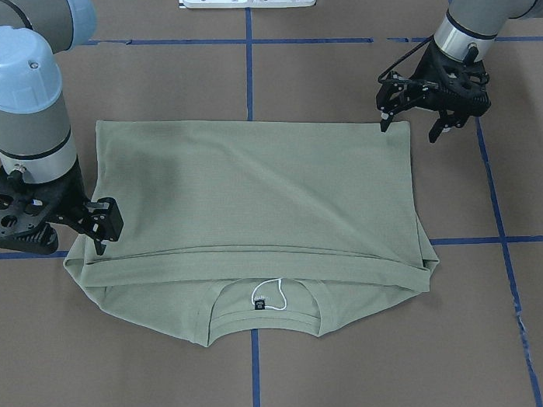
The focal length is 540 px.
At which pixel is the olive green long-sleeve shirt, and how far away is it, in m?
(308, 226), 0.840 m
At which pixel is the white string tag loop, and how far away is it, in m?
(259, 304), 0.790 m
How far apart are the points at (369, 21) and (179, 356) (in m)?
0.689
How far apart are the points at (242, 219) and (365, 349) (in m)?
0.268
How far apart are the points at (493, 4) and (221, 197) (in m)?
0.478
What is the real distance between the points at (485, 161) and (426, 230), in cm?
17.6
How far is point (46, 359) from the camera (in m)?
0.754
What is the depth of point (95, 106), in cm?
92.9
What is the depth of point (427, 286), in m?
0.786
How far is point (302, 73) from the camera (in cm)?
97.7
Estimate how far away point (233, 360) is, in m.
0.764
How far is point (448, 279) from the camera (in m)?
0.824
